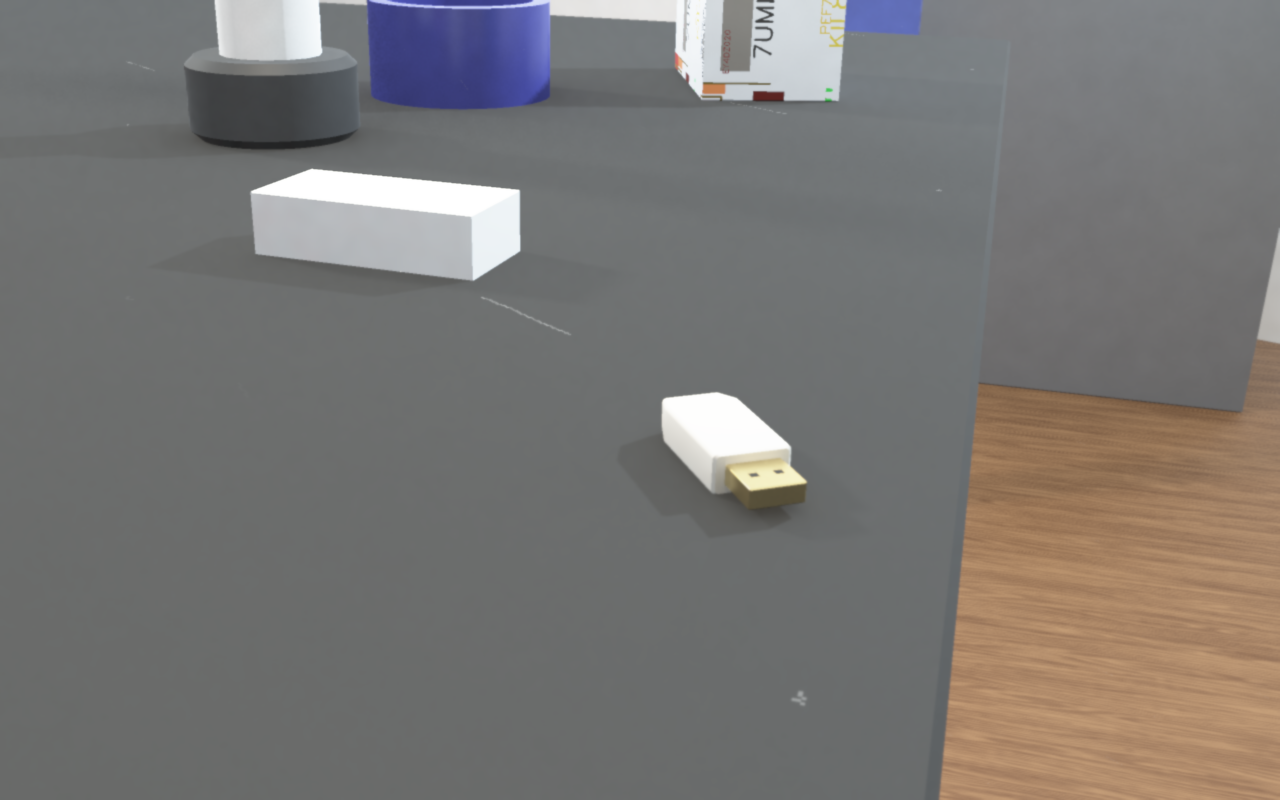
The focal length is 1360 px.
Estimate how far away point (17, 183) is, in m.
0.499
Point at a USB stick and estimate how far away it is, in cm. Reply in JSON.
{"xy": [731, 450], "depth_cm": 26.6}
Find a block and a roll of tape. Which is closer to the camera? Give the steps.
Block: at (387, 223), depth: about 40.1 cm
Roll of tape: at (459, 52), depth: about 65.8 cm
Comparison: 40.1 < 65.8
Closer to the camera: block
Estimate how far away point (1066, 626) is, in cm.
200.5
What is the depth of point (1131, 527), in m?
2.314
